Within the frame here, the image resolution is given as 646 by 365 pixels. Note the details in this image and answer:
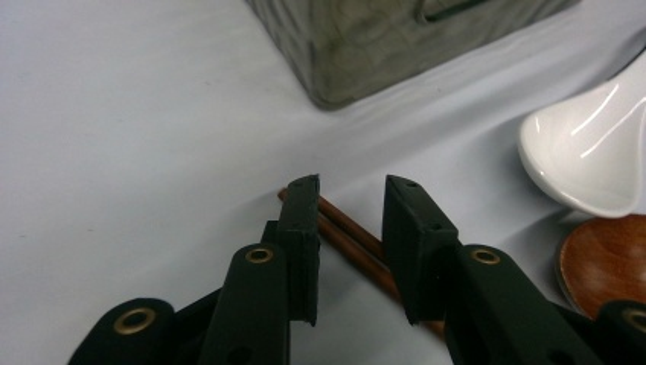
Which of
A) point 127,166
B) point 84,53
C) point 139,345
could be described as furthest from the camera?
point 84,53

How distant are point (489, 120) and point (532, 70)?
0.037 metres

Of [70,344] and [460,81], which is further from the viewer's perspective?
[460,81]

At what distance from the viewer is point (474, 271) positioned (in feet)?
0.207

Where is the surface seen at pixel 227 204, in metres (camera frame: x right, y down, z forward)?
(-0.035, 0.008, 0.123)

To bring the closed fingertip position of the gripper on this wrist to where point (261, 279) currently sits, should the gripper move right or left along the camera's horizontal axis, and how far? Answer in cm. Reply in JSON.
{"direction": "left", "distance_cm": 2.1}

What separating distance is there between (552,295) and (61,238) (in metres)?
0.172

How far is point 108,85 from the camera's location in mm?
144

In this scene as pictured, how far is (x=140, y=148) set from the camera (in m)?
0.132

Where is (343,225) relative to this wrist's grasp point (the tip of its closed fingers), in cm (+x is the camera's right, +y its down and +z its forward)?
(-0.2, 0.8, 0.5)

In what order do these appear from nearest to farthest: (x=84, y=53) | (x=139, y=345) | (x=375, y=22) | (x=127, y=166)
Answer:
(x=139, y=345)
(x=375, y=22)
(x=127, y=166)
(x=84, y=53)

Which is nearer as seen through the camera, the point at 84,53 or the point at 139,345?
the point at 139,345

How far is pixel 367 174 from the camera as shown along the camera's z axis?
12.8 centimetres

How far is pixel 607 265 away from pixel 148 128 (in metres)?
0.170

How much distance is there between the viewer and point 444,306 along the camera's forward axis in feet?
0.242

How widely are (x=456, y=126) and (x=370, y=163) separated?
40 mm

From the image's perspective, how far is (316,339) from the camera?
105 millimetres

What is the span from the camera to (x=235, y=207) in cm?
12.2

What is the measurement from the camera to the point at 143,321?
0.184 ft

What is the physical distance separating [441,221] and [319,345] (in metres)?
0.060

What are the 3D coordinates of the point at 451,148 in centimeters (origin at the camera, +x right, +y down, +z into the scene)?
(5.2, -1.4, 13.2)

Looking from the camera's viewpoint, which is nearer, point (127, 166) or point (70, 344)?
point (70, 344)

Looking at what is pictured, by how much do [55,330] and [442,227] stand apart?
0.404 feet

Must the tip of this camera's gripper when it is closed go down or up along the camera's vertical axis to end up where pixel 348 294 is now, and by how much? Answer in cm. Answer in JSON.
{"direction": "down", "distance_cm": 3.0}

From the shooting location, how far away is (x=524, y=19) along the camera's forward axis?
5.88 inches

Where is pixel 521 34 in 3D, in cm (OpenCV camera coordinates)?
(9.5, -7.1, 15.7)

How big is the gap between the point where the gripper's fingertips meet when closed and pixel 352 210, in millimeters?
9
